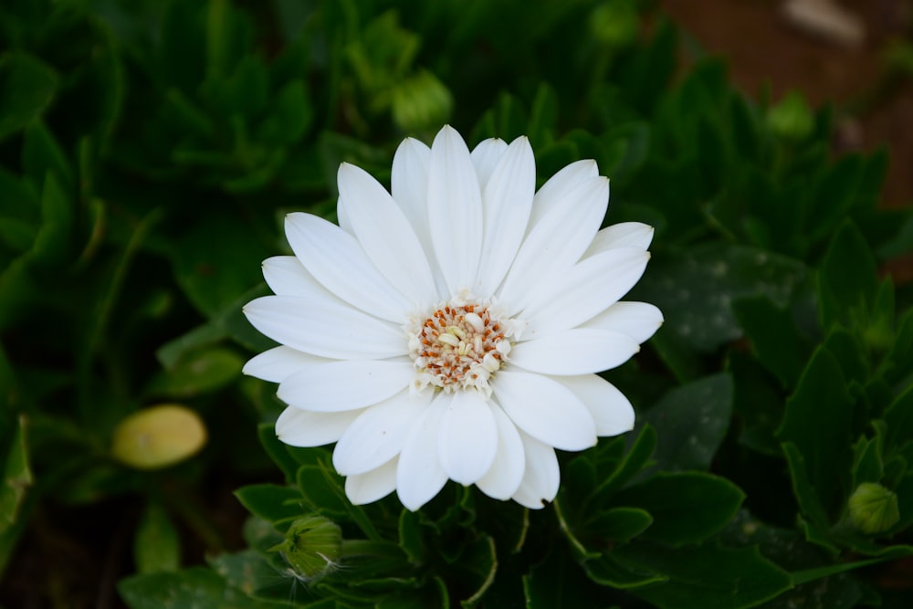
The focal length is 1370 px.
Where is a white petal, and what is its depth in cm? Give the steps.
Location: (454, 210)
Edge pixels: (448, 126), (461, 290)
Apparent span = √((461 - 448)² + (290 - 126)²) = 165 px
Real span ≈ 2.5 cm
Depth = focal length × real span / apparent span = 1370 × 2.5 / 165 = 20.8 cm
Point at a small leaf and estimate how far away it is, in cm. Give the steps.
Location: (683, 505)
Edge pixels: (613, 503), (740, 504)
Apparent span = √((740 - 613)² + (504 - 503)²) = 127 px
Real span ≈ 2.1 cm
Depth = focal length × real span / apparent span = 1370 × 2.1 / 127 = 22.7 cm
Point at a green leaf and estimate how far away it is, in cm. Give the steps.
Location: (715, 288)
Edge pixels: (633, 298), (804, 268)
Apparent span = √((804 - 633)² + (298 - 268)²) = 174 px
Real span ≈ 3.3 cm
Depth = focal length × real span / apparent span = 1370 × 3.3 / 174 = 26.0 cm
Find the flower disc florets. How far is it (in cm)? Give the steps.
Location: (461, 345)
Edge pixels: (415, 363), (520, 322)
Apparent span = √((520 - 415)² + (363 - 322)²) = 113 px
Real span ≈ 1.7 cm
Depth = focal length × real span / apparent span = 1370 × 1.7 / 113 = 20.6 cm
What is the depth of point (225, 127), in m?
0.290
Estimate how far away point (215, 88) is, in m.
0.283
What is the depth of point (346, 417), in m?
0.199
